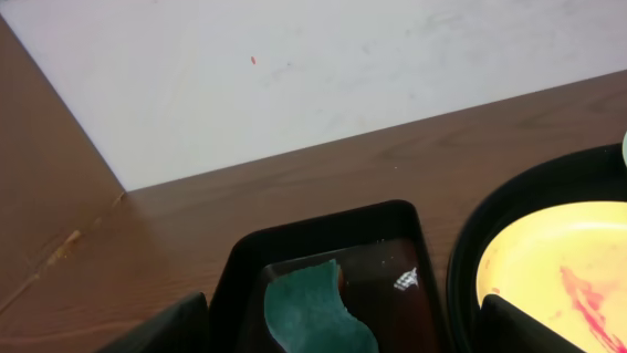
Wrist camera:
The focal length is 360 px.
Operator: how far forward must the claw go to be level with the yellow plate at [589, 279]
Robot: 13.6cm
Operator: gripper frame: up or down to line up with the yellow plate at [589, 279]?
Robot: down
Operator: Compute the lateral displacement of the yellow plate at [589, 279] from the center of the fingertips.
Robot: right: 18.3cm
